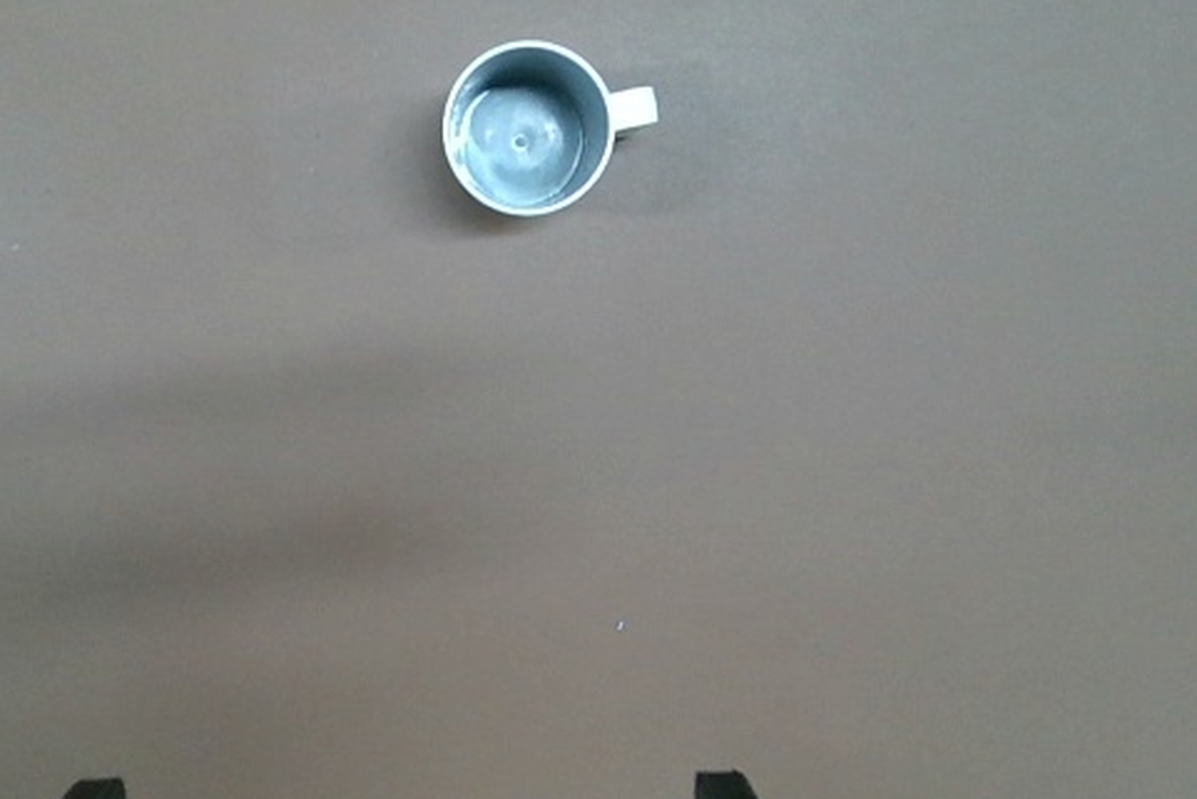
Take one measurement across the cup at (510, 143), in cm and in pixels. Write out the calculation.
True size ≈ 9.9 cm
Edge pixels: (467, 188), (590, 64)
Size in pixels = √((590 − 467)² + (188 − 64)²) = 175 px
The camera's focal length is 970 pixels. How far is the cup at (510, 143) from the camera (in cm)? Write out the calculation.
Distance = focal length × true size ÷ size in pixels = 970 × 9.9 ÷ 175 = 54.9 cm
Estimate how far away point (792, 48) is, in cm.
54.7
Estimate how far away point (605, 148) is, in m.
0.508
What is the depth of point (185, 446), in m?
0.602
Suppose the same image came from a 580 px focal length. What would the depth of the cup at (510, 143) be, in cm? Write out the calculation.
Distance = focal length × true size ÷ size in pixels = 580 × 9.9 ÷ 175 = 32.8 cm
